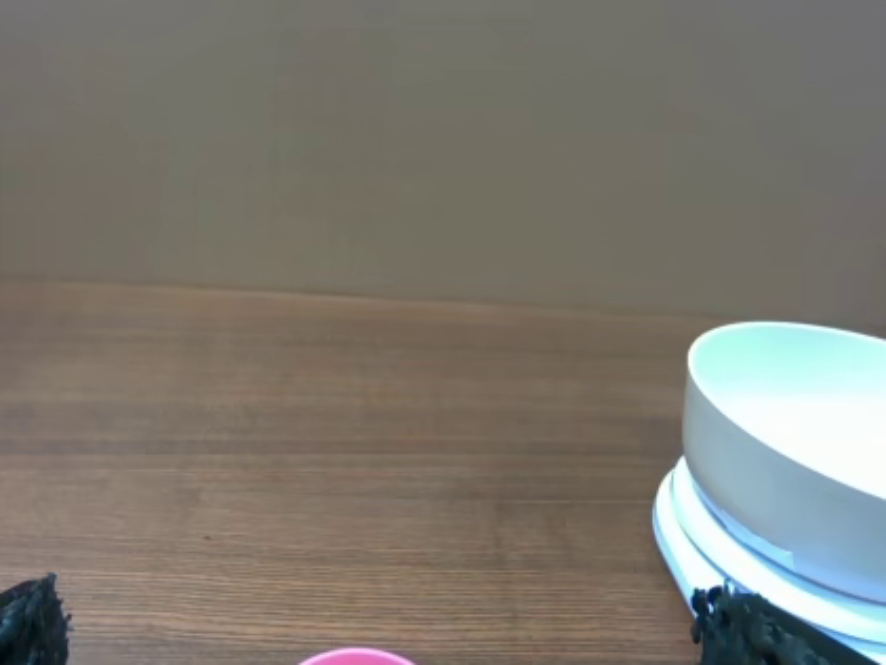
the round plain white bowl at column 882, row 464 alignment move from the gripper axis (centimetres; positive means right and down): [25.8, 12.6]
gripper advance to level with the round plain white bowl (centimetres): 23.5
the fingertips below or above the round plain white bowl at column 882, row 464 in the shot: below
